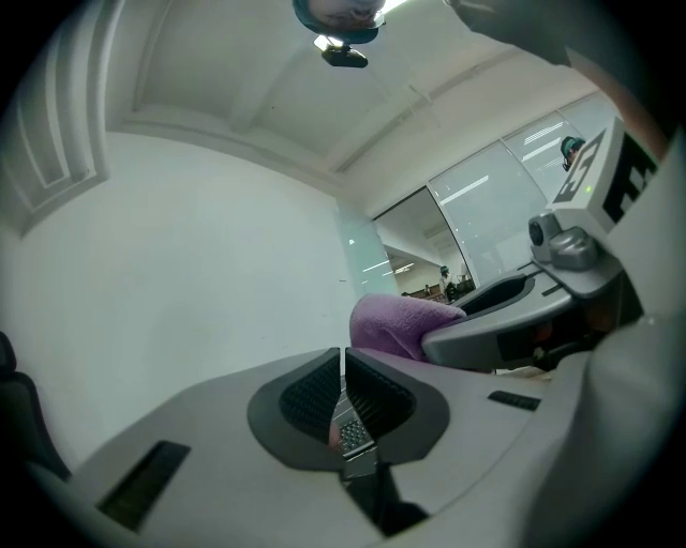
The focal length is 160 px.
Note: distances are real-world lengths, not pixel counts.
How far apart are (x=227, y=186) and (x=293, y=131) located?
4.711 feet

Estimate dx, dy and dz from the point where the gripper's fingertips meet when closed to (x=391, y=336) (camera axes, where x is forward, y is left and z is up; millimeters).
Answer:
(14, -31, 2)

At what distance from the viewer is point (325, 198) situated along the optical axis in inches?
66.22

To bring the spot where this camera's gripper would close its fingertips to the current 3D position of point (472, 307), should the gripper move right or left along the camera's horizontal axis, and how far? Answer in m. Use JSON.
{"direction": "right", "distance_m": 0.100}

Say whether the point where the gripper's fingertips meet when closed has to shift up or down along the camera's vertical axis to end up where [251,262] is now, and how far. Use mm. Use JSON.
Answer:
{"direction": "up", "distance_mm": 117}

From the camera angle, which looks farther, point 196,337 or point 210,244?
point 210,244

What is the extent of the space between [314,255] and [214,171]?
990 mm

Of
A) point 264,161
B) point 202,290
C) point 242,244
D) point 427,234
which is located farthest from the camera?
point 427,234

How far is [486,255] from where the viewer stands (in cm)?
143.3

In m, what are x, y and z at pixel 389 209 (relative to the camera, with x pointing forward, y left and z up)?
(2.094, -0.636, 0.882)

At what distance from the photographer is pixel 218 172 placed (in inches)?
34.35

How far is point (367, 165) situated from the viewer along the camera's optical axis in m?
2.15

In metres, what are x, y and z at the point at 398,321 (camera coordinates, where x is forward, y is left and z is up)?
(0.120, -0.043, -0.038)

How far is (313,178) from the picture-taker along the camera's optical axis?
6.244 feet

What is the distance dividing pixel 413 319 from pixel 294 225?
4.239 ft

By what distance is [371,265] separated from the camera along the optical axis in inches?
71.76

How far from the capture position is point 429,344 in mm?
99

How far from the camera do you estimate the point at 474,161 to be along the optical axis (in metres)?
1.36

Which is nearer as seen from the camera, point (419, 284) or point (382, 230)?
point (382, 230)

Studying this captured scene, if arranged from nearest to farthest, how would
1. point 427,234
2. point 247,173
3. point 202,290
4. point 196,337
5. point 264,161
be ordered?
point 196,337
point 202,290
point 247,173
point 264,161
point 427,234

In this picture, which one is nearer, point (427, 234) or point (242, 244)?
point (242, 244)

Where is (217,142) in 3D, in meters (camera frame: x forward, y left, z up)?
(0.919, 1.048, 1.088)

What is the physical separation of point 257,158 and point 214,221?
849mm

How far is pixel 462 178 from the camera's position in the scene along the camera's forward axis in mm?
1490

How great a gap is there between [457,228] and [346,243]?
1287 millimetres

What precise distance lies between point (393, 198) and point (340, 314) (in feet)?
5.47

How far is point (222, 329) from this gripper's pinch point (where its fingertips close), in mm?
861
